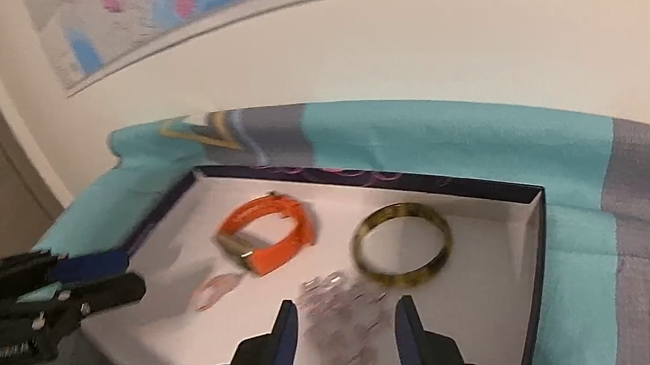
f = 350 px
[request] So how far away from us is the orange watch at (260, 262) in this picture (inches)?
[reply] about 8.7 in
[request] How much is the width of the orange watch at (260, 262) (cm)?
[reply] about 6.0 cm
